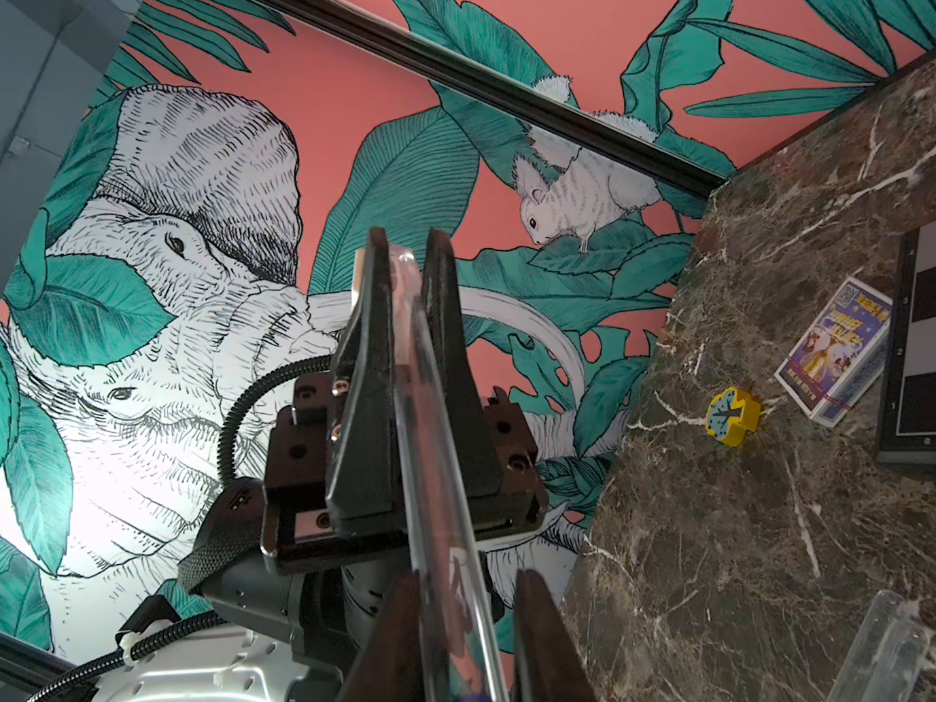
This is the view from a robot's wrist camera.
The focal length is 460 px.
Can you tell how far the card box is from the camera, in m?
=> 0.327
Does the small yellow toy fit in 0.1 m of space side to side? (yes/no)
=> yes
